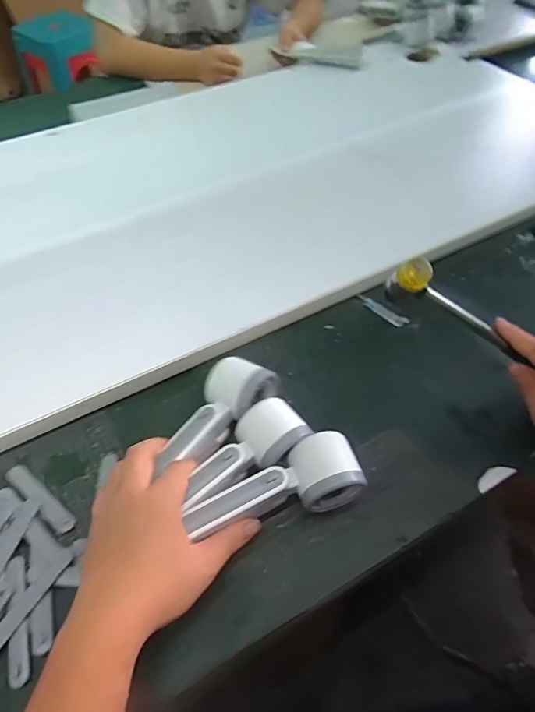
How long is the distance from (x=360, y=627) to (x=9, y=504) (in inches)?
14.79

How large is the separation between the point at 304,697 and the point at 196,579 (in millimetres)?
241

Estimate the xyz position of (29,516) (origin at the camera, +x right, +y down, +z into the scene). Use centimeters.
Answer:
(-21.8, 14.7, 42.6)

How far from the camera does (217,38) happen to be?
1.129 metres

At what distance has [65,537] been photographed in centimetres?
41.8

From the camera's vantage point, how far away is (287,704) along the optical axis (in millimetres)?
479

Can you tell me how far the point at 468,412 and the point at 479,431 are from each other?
0.86 inches

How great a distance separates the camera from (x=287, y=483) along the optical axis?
15.74 inches

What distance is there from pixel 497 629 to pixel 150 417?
432mm

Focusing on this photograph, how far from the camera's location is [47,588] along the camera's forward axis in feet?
1.270

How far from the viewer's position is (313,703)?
0.475 meters

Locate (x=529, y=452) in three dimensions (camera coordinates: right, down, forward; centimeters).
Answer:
(25.4, 9.3, 45.0)

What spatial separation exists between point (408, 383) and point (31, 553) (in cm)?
40.1

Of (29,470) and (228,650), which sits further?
(29,470)

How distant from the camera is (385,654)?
18.69 inches

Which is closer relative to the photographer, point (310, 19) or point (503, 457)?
point (503, 457)

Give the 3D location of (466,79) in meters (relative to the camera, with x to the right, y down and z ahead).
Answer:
(0.404, -0.561, 0.943)

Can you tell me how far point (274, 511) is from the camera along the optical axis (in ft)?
1.377

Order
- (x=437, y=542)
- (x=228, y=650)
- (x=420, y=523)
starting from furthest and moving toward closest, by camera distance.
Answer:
1. (x=437, y=542)
2. (x=420, y=523)
3. (x=228, y=650)

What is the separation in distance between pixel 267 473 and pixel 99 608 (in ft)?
0.516

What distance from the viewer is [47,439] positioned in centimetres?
48.3

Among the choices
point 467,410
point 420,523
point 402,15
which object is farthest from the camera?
point 402,15
